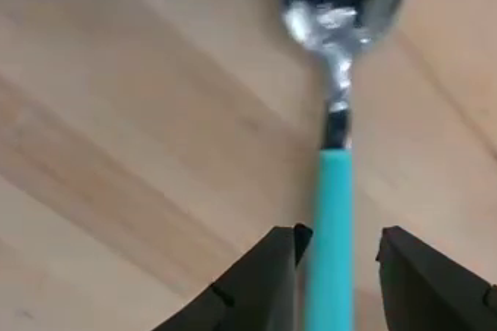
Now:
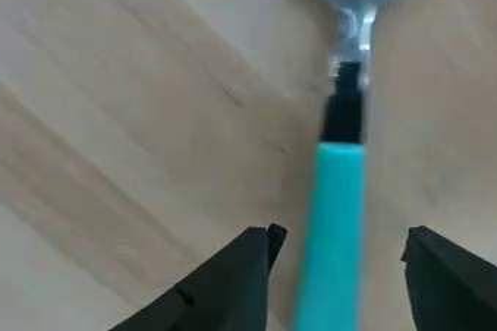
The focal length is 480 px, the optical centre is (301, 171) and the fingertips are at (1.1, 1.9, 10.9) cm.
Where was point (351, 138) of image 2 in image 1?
[340, 144]
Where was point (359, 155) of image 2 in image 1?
[348, 158]
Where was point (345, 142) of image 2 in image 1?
[338, 148]
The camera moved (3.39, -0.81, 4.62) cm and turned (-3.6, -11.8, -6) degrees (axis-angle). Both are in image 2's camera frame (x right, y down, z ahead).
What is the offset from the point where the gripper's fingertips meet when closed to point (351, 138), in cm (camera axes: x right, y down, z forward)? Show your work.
In image 1: (340, 144)
Lens distortion: small
Without the rotation = (340, 144) rotated by (3.6, 11.8, 6) degrees = (447, 122)
Parallax in x = 447 - 351 = 96 px
Pixels from centre = 447 - 301 = 146 px
Depth = (focal length · move right - pixels from centre · move ahead) / parallax = (480 · 3.39 - 146 · 4.62) / 96 = (1627.2 - 674.52) / 96 = 952.68 / 96 = 9.9 cm
Right of the camera = (x - centre x) · depth / focal length = (351 - 301) · 9.9 / 480 = 1.0 cm
Down from the camera = (y - centre y) · depth / focal length = (138 - 171) · 9.9 / 480 = -0.7 cm
Offset = (right, down, depth) - fingertips = (1.0, -0.7, 9.9) - (1.1, 1.9, 10.9) = (-0.1, -2.6, -1.0) cm
If I closed now, would that point be between the fingertips? no
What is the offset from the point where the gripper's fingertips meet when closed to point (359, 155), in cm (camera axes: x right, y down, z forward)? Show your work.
In image 1: (348, 158)
Lens distortion: small
Without the rotation = (348, 158) rotated by (3.6, 11.8, 6) degrees = (454, 137)
Parallax in x = 454 - 359 = 95 px
Pixels from centre = 454 - 301 = 153 px
Depth = (focal length · move right - pixels from centre · move ahead) / parallax = (480 · 3.39 - 153 · 4.62) / 95 = (1627.2 - 706.86) / 95 = 920.34 / 95 = 9.7 cm
Right of the camera = (x - centre x) · depth / focal length = (359 - 301) · 9.7 / 480 = 1.2 cm
Down from the camera = (y - centre y) · depth / focal length = (155 - 171) · 9.7 / 480 = -0.3 cm
Offset = (right, down, depth) - fingertips = (1.2, -0.3, 9.7) - (1.1, 1.9, 10.9) = (0.1, -2.2, -1.2) cm
If I closed now, would that point be between the fingertips? no
